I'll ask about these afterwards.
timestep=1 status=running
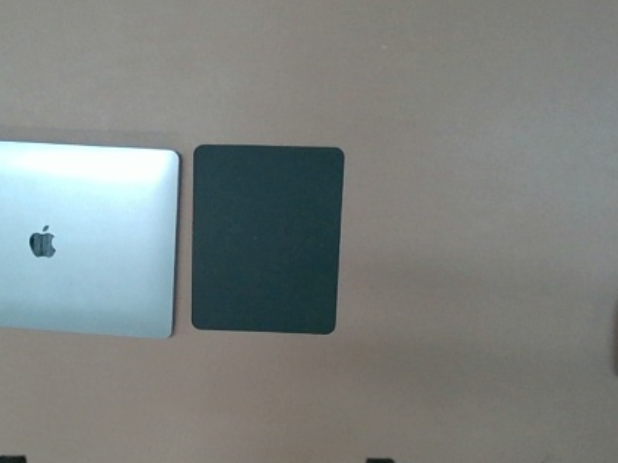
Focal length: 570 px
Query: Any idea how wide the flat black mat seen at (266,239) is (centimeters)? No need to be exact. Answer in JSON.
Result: {"estimate_cm": 16}
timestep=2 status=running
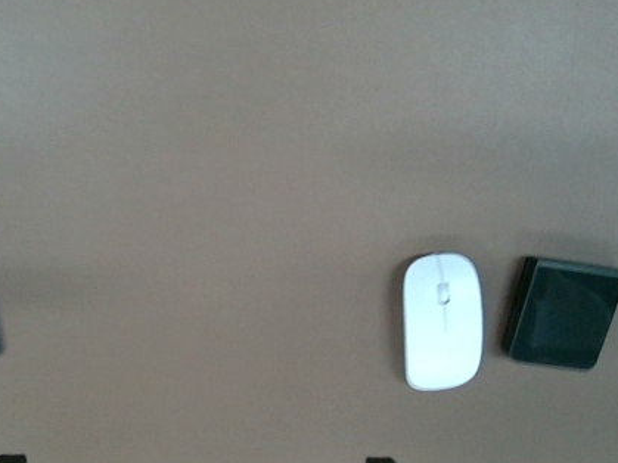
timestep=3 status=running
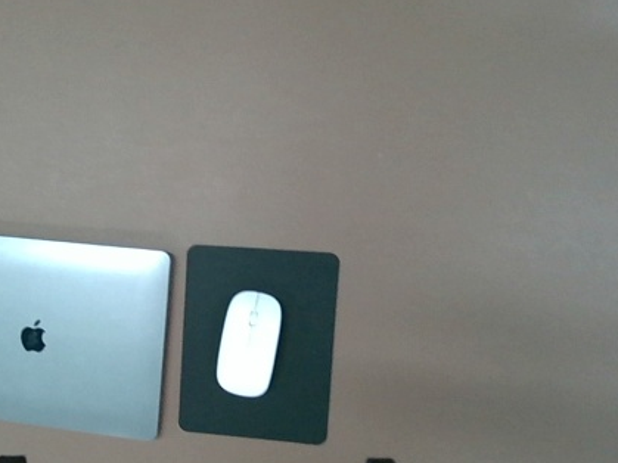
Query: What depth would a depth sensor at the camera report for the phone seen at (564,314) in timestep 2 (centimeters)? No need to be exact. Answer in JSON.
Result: {"estimate_cm": 44}
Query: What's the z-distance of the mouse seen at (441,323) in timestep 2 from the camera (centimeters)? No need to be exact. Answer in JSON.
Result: {"estimate_cm": 43}
